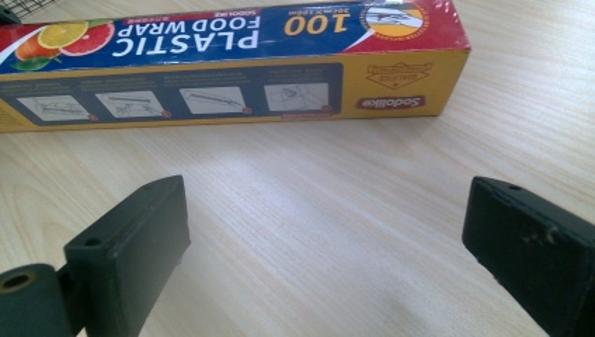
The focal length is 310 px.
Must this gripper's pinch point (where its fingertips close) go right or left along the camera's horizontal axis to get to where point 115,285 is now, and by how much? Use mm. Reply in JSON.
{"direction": "left", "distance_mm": 44}

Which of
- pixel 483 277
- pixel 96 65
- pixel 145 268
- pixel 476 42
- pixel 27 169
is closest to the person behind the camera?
pixel 145 268

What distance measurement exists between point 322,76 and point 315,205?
0.235 ft

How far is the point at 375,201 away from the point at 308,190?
0.038m

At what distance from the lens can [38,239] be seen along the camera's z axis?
0.175 metres

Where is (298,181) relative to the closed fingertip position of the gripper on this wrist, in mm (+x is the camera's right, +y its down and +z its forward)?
(-8, 2, 68)

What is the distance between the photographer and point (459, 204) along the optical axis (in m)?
0.164

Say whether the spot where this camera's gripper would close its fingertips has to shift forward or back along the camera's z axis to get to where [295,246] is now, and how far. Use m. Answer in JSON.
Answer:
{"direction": "forward", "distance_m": 0.048}

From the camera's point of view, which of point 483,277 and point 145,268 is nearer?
point 145,268

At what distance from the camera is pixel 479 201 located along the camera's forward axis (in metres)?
0.089

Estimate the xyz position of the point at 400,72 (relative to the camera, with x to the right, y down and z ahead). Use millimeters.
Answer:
(56, -52, 164)

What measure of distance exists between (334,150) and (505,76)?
133 millimetres

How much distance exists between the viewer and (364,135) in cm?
19.3

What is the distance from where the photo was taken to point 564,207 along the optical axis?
6.26 inches

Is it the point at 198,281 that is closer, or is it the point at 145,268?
the point at 145,268

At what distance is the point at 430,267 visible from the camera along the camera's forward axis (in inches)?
5.87

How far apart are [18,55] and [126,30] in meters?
0.064

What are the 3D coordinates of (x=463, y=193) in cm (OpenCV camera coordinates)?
(9.2, 1.4, 16.8)

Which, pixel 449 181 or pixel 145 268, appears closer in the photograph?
pixel 145 268

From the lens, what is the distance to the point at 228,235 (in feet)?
0.547

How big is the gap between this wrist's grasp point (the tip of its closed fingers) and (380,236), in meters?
0.065

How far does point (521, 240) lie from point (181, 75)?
6.58 inches

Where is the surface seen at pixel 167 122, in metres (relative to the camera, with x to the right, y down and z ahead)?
(-0.087, -0.031, 0.206)

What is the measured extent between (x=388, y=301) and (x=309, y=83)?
0.120 metres

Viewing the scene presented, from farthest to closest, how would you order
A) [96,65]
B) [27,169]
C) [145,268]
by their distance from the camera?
[27,169], [96,65], [145,268]

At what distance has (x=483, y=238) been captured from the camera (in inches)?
3.49

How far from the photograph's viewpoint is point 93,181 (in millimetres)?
193
